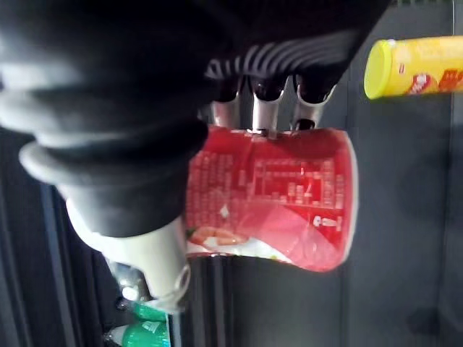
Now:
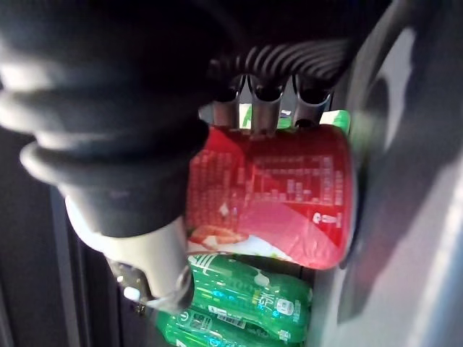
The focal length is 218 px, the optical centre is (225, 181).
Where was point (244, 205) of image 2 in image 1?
moved
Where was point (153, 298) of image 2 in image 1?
on the gripper
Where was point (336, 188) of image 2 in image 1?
moved
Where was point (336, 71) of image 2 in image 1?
on the gripper
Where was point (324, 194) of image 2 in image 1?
moved
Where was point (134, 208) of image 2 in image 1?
on the gripper
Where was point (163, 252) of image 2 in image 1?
on the gripper
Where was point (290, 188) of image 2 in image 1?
moved
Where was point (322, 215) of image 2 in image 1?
moved
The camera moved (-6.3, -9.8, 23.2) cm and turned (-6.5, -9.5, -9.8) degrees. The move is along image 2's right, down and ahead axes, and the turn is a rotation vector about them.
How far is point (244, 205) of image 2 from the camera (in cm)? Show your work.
Match in image 1: it moved, so can't triangulate
Depth by eye ≈ 8.8 cm
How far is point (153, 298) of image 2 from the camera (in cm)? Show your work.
Match in image 1: it moves with the camera, so can't triangulate
Depth by eye ≈ 8.2 cm
